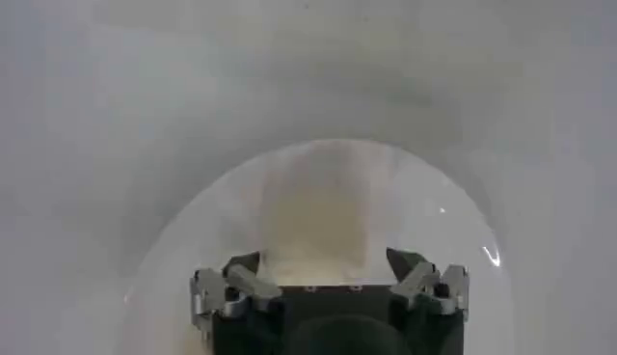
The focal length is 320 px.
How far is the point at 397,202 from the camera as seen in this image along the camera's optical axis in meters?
0.254

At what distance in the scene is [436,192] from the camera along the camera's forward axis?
26.1 centimetres

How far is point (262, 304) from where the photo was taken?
123mm

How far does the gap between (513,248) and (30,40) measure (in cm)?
40.9

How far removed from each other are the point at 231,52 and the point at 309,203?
0.124 meters

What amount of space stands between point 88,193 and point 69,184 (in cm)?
1.2

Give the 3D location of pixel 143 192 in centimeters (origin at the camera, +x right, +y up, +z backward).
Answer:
(-11.5, -0.7, -21.5)

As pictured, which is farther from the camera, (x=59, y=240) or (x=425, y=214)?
(x=425, y=214)

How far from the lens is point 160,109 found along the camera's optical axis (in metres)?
0.218

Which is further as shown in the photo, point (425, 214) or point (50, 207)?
point (425, 214)

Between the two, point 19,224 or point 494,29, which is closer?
point 19,224

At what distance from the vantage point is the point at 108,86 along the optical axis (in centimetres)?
21.0

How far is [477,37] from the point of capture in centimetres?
27.9

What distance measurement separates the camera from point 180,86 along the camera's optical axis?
0.221m

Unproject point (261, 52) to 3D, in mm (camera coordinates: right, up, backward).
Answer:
(-37, 97, -234)

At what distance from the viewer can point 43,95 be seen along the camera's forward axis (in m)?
0.201

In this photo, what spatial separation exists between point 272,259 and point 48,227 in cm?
14.8

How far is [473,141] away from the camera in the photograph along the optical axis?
0.279 m

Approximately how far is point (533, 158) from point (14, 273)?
16.49 inches

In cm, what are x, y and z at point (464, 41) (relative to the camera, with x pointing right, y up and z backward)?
(13.6, 12.4, -27.6)

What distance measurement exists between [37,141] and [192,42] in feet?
0.392
